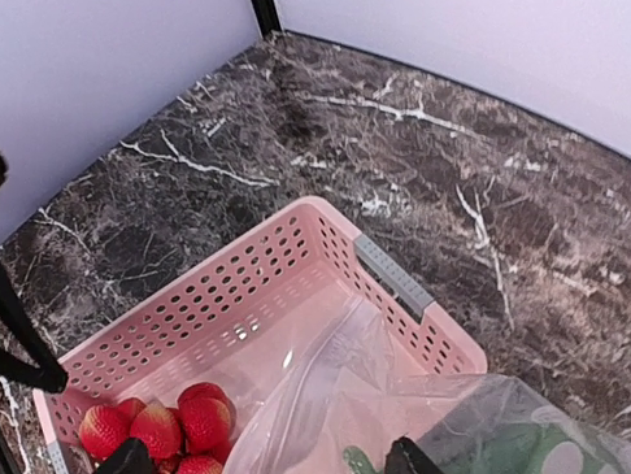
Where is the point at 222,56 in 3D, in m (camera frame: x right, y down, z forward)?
(-0.165, -0.331, 0.756)

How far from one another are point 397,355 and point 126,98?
57.0cm

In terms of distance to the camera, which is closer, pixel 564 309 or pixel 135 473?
pixel 135 473

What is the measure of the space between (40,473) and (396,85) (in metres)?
0.63

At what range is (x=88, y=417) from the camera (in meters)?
0.27

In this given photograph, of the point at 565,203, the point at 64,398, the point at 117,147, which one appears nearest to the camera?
the point at 64,398

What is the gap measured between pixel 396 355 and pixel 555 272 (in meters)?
0.17

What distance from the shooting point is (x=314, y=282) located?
0.42m

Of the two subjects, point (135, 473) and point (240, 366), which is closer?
point (135, 473)

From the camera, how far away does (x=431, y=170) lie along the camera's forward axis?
48.3 centimetres

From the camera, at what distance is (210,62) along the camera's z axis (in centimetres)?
74.2

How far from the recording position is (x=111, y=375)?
0.35 metres

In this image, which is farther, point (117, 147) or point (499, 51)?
point (117, 147)

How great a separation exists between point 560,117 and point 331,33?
39.6cm

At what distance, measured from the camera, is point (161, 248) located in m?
0.48

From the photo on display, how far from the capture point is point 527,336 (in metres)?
0.35

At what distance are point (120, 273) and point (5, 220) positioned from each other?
28.3cm

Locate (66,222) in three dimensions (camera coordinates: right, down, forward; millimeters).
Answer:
(-335, -19, 537)

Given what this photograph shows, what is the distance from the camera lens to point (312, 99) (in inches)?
23.54

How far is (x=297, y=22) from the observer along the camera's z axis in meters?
0.74

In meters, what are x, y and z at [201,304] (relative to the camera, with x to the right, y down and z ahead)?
(-0.097, 0.058, 0.371)

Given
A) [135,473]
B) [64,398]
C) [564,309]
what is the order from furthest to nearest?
[564,309], [64,398], [135,473]

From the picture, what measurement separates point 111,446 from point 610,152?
1.935 ft
